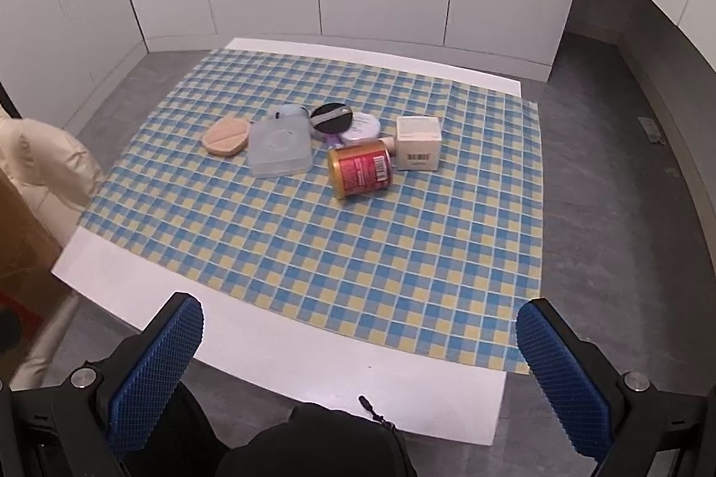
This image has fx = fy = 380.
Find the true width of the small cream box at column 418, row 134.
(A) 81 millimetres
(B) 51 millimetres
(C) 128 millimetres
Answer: B
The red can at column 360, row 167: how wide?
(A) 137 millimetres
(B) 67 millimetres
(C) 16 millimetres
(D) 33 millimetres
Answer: B
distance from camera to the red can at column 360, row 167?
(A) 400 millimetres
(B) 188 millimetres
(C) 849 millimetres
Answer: A
